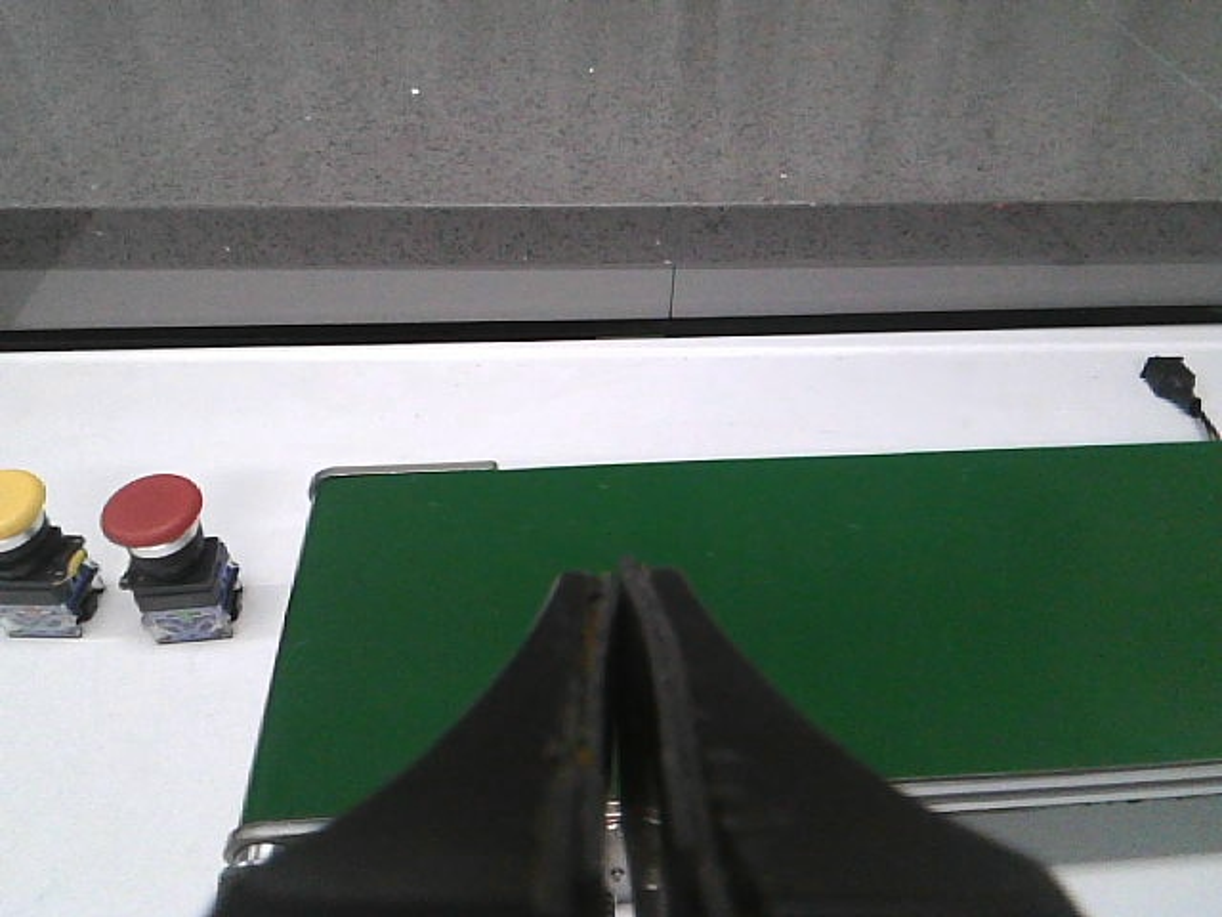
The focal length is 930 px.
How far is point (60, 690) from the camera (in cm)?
40.4
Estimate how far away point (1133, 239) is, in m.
0.56
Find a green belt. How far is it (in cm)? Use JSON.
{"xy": [764, 612], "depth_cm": 35.5}
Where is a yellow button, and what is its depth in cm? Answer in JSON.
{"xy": [21, 505], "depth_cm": 38.5}
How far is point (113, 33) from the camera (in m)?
0.71
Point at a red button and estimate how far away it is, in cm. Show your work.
Position in the image: (159, 518)
Edges: (104, 511), (201, 511)
Size in the image = 201 - 104 = 97 px
Real size ≈ 3.8 cm
Distance from the camera = focal length · real size / size in the image = 930 · 3.8 / 97 = 36.4 cm
